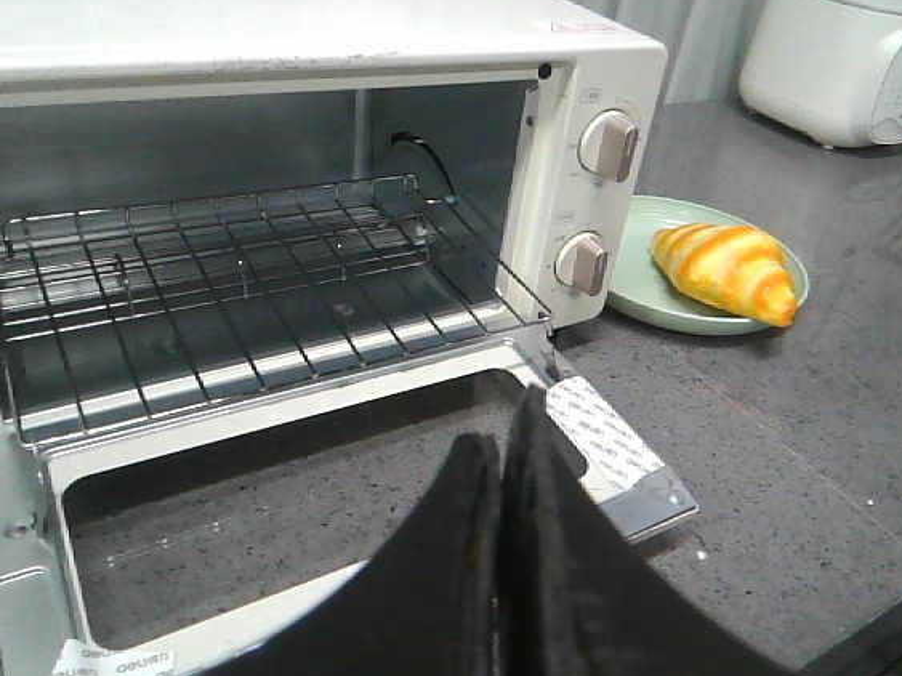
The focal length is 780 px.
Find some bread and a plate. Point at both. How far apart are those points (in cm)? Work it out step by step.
Bread: at (728, 266), depth ≈ 54.2 cm
Plate: at (643, 293), depth ≈ 58.7 cm
Difference in the image plane ≈ 5.4 cm
Depth difference = 58.7 - 54.2 = 4.5 cm
Total distance = √(difference in the image plane² + depth difference²) = √(5.4² + 4.5²) = 7.0 cm
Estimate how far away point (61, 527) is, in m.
0.311
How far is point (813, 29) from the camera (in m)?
0.910
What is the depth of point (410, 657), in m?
0.062
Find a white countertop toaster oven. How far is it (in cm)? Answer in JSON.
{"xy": [308, 199], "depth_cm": 56.5}
